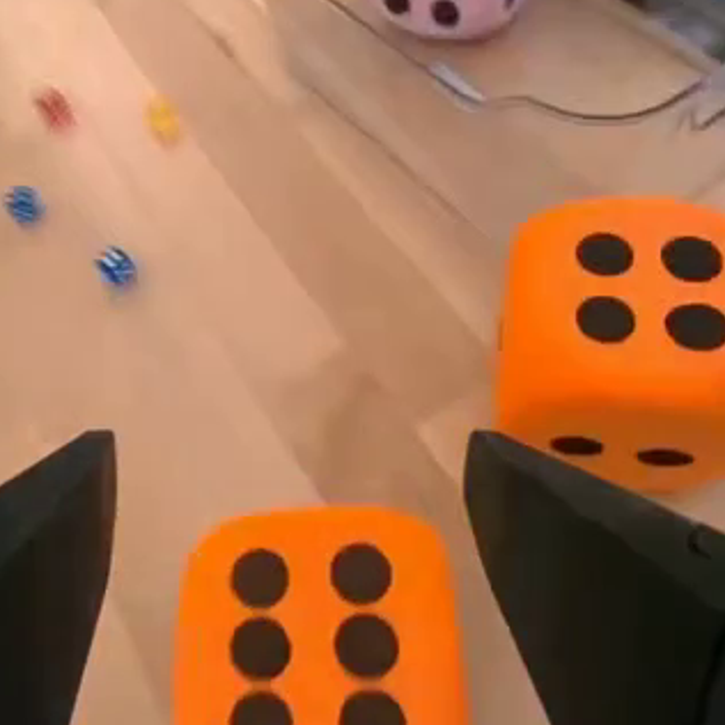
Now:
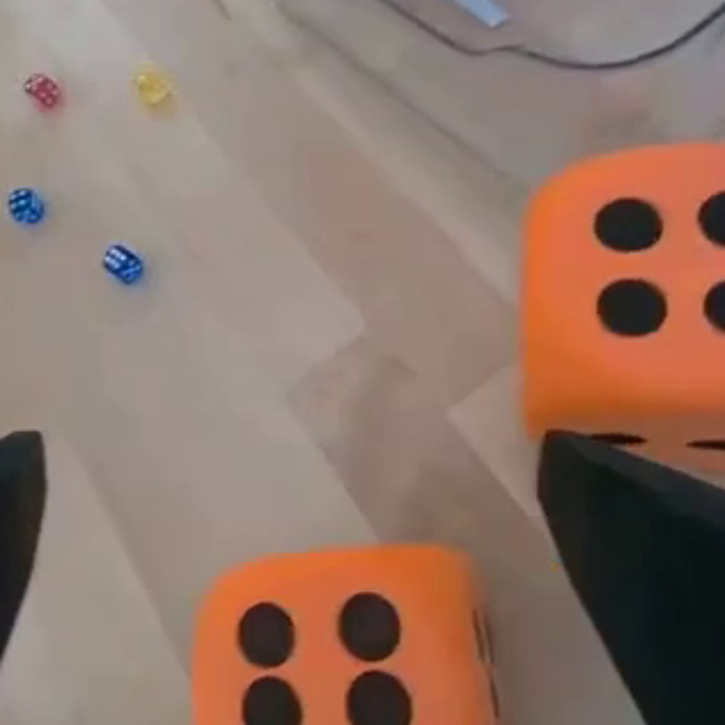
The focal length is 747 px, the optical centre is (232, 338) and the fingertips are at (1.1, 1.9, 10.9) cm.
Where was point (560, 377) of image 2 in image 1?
[543, 372]
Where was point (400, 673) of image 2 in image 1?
[388, 616]
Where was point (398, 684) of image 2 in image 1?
[386, 626]
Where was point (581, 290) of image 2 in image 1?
[563, 301]
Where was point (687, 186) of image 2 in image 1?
[653, 229]
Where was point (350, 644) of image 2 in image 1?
[341, 589]
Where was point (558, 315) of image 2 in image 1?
[542, 321]
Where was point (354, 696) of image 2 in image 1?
[343, 635]
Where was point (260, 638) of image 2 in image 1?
[252, 582]
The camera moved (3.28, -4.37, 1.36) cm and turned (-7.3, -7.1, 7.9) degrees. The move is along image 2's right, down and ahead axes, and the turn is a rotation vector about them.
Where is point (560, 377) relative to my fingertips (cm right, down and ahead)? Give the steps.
Match in image 1: (543, 372)
Lens distortion: small
Corrected for the turn = (543, 372) rotated by (7.3, 7.1, -7.9) degrees = (655, 223)
Parallax in y = 223 - 377 = -154 px
Pixels from centre = 223 - 338 = -115 px
Depth = (focal length · move down - pixels from centre · move ahead) / parallax = (747 · (-4.37) - (-115) · 1.36) / (-154) = (-3264.39 - (-156.4)) / (-154) = -3107.99 / (-154) = 20.2 cm
Right of the camera = (x - centre x) · depth / focal length = (560 - 232) · 20.2 / 747 = 8.9 cm
Down from the camera = (y - centre y) · depth / focal length = (377 - 338) · 20.2 / 747 = 1.1 cm
Offset = (right, down, depth) - fingertips = (8.9, 1.1, 20.2) - (1.1, 1.9, 10.9) = (7.8, -0.8, 9.3) cm
Between the fingers? no
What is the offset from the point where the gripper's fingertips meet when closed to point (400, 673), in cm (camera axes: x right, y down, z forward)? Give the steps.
Match in image 1: (388, 616)
Lens distortion: small
Corrected for the turn = (388, 616) rotated by (7.3, 7.1, -7.9) degrees = (511, 490)
Parallax in y = 490 - 673 = -183 px
Pixels from centre = 490 - 338 = 152 px
Depth = (focal length · move down - pixels from centre · move ahead) / parallax = (747 · (-4.37) - 152 · 1.36) / (-183) = (-3264.39 - 206.72) / (-183) = -3471.11 / (-183) = 19.0 cm
Right of the camera = (x - centre x) · depth / focal length = (400 - 232) · 19.0 / 747 = 4.3 cm
Down from the camera = (y - centre y) · depth / focal length = (673 - 338) · 19.0 / 747 = 8.5 cm
Offset = (right, down, depth) - fingertips = (4.3, 8.5, 19.0) - (1.1, 1.9, 10.9) = (3.2, 6.6, 8.1) cm
Between the fingers? no
